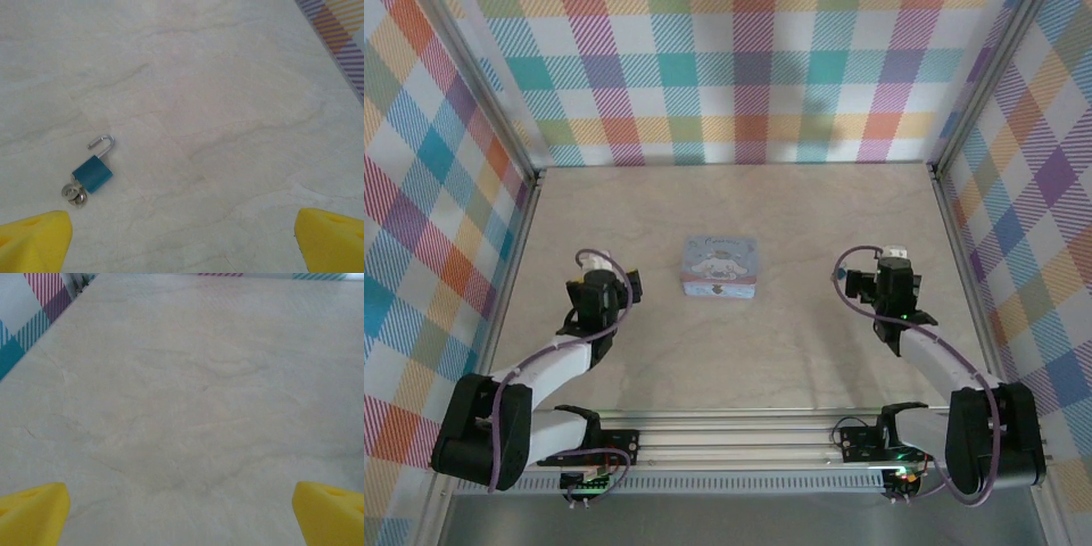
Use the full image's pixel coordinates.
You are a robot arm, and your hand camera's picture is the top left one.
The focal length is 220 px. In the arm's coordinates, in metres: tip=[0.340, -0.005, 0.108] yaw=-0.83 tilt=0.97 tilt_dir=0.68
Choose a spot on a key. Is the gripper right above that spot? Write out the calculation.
Key: pixel (74, 194)
Going straight down, the gripper lands at: (172, 240)
Error right in the image ≈ -0.082 m
Error up in the image ≈ 0.035 m
Image right, in the arm's axes = (cos(yaw), sin(yaw)) = (cos(-0.83), sin(-0.83)) = (0.675, -0.738)
Image up, in the arm's axes = (-sin(yaw), cos(yaw)) = (0.738, 0.675)
Move = error right × image right + error up × image up = -0.082 × (0.675, -0.738) + 0.035 × (0.738, 0.675) = (-0.030, 0.084) m
New position = tip + move = (0.340, -0.005) + (-0.030, 0.084) = (0.310, 0.079) m
Distance to move = √((-0.030)² + 0.084²) = 0.089 m
Lined up (within 0.02 m)? 0.089 ≥ 0.02, so no
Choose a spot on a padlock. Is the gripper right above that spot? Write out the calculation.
Padlock: pixel (92, 173)
Going straight down, the gripper lands at: (172, 240)
Error right in the image ≈ -0.068 m
Error up in the image ≈ 0.050 m
Image right, in the arm's axes = (cos(yaw), sin(yaw)) = (cos(-0.83), sin(-0.83)) = (0.675, -0.738)
Image up, in the arm's axes = (-sin(yaw), cos(yaw)) = (0.738, 0.675)
Move = error right × image right + error up × image up = -0.068 × (0.675, -0.738) + 0.050 × (0.738, 0.675) = (-0.009, 0.084) m
New position = tip + move = (0.340, -0.005) + (-0.009, 0.084) = (0.331, 0.079) m
Distance to move = √((-0.009)² + 0.084²) = 0.084 m
Lined up (within 0.02 m)? 0.084 ≥ 0.02, so no
